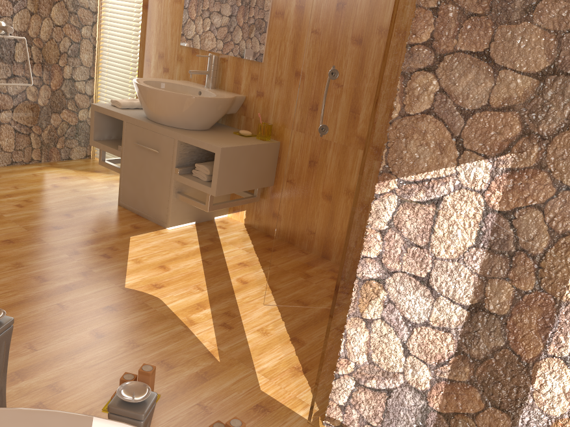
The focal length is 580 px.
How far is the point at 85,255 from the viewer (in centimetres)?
282

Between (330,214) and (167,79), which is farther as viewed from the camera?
(167,79)

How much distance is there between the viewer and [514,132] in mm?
1355

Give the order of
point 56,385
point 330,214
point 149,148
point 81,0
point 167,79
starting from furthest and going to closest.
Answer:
point 81,0 > point 167,79 > point 149,148 > point 330,214 > point 56,385

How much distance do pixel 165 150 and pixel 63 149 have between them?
4.66ft

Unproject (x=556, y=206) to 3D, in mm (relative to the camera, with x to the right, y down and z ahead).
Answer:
(613, -15, 1325)

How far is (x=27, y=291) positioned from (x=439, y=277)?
5.68ft

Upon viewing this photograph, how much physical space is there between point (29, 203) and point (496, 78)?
2.84m

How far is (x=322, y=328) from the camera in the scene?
2.51m

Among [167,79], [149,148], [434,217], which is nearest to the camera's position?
[434,217]

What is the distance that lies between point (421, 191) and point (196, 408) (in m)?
1.01

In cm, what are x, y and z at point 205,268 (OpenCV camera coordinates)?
(-40, 28, 290)

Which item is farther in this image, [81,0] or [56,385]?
[81,0]

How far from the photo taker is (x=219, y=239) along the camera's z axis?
3299mm

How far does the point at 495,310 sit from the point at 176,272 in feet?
5.64

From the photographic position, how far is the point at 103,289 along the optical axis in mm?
2522

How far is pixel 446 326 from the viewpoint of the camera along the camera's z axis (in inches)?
60.3

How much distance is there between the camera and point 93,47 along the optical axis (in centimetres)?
420

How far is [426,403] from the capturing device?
5.26ft

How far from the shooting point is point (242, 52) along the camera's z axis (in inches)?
134

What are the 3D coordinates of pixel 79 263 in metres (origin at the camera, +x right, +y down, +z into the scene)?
(-0.98, 0.24, 2.72)

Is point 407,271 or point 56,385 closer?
point 407,271

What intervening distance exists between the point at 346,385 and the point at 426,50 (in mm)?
996
